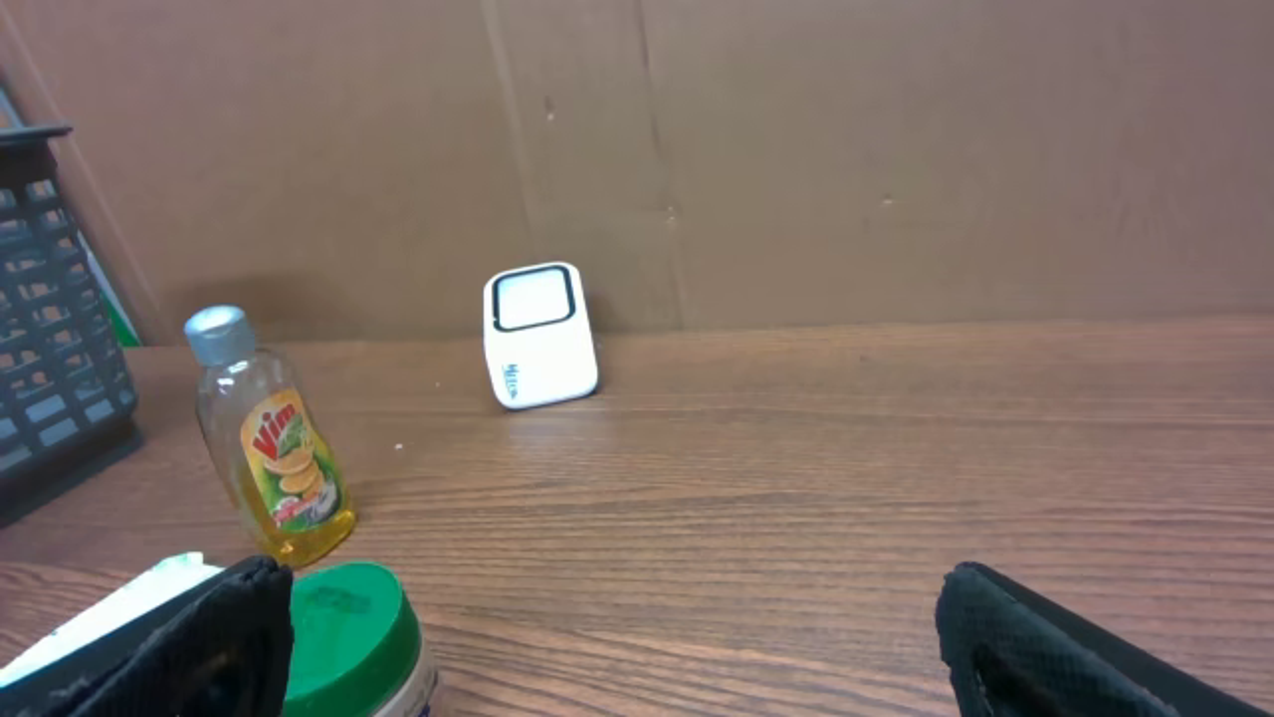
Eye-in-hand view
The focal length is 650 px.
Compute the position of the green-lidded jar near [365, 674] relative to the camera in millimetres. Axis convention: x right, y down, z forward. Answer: [-94, 112, 226]
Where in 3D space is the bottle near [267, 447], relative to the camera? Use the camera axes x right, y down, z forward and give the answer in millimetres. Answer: [-214, 54, 378]
